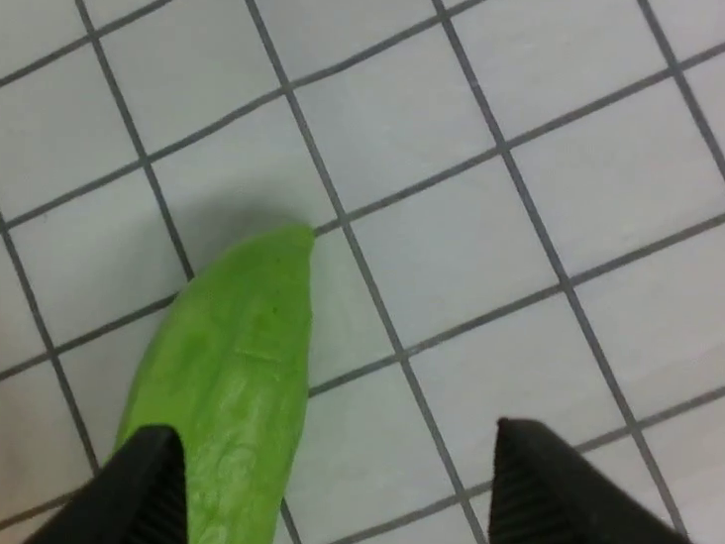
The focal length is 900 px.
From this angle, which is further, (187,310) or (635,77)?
(635,77)

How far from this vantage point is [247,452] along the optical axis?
21.0 centimetres

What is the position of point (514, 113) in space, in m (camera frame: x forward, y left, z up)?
(0.244, -0.041, 0.043)

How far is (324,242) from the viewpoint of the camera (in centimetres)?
24.8

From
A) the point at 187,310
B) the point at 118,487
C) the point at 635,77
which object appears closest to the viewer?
the point at 118,487

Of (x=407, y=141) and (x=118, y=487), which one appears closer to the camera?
(x=118, y=487)

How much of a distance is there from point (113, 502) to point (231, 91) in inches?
6.99

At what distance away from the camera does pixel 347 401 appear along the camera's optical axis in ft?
0.810

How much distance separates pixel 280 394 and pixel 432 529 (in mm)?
62

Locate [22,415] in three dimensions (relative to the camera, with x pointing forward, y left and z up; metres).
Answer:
(0.259, 0.099, -0.042)

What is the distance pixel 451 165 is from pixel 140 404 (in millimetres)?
104

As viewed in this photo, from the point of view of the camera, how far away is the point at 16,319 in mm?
259

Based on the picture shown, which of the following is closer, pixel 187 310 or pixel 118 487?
pixel 118 487

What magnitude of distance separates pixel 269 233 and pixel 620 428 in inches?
4.10

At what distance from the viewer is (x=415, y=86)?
9.72 inches

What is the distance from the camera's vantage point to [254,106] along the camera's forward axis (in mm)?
252

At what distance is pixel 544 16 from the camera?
24.4 cm

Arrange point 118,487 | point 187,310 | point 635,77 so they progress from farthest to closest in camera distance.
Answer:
point 635,77 > point 187,310 > point 118,487

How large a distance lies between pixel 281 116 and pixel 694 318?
0.400ft

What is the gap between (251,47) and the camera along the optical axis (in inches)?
9.93

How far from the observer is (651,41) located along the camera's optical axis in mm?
240

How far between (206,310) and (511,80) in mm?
103

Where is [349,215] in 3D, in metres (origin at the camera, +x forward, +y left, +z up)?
(0.248, 0.004, 0.016)
